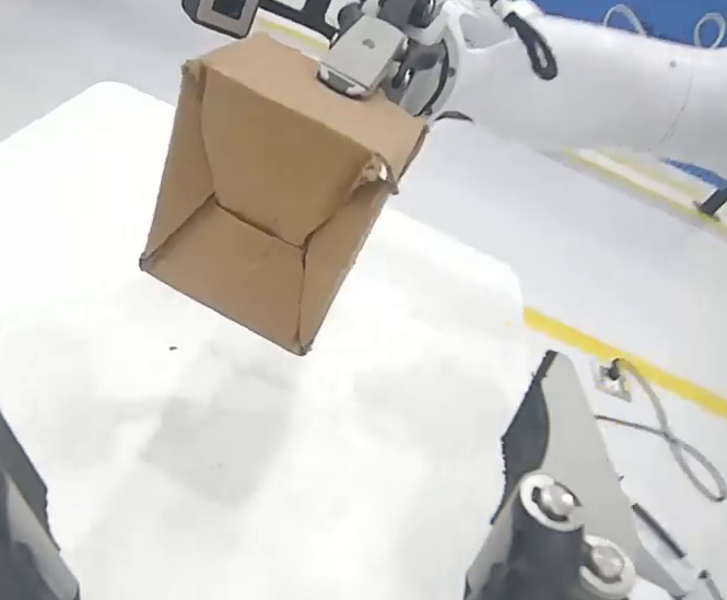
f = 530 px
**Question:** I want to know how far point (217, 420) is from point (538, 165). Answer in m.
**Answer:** 2.73

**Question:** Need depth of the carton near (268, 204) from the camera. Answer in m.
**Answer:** 0.18

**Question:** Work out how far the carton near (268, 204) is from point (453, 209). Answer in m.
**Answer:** 2.04

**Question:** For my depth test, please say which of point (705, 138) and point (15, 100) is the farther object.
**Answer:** point (15, 100)

